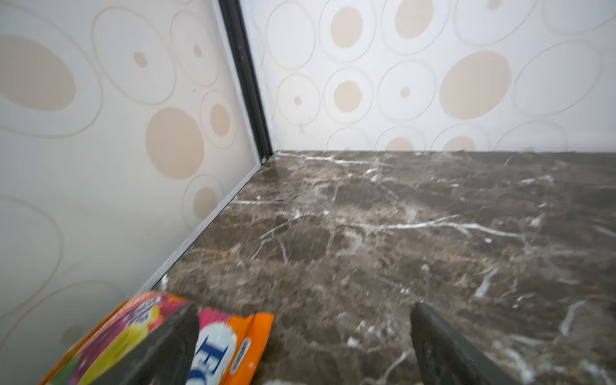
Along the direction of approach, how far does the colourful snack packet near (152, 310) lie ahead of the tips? Roughly 6.4 cm ahead of the tips.
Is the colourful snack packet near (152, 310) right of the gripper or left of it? My answer: left.
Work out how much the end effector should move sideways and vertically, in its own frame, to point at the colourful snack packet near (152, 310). Move 13.6 cm left and 8.7 cm down.
